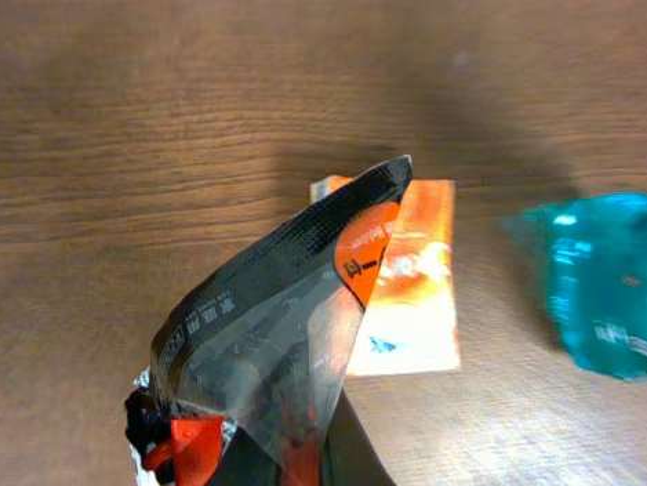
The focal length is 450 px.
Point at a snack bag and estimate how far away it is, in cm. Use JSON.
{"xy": [639, 254], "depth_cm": 16.2}
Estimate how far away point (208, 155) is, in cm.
19.2
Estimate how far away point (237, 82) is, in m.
0.196
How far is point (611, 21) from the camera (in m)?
0.224
